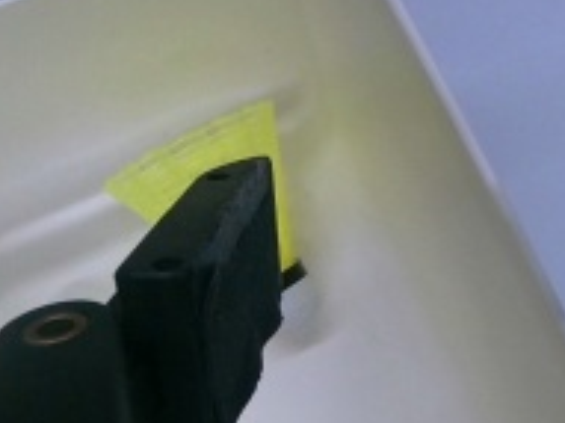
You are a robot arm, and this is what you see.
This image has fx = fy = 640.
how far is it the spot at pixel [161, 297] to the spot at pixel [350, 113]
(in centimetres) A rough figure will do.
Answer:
20
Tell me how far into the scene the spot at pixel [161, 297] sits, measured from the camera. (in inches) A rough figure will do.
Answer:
3
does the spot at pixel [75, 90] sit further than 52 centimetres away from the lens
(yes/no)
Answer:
No.
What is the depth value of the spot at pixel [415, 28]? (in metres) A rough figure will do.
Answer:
0.28
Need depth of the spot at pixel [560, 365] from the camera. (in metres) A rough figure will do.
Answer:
0.24
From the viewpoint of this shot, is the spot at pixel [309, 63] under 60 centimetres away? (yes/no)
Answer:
Yes.
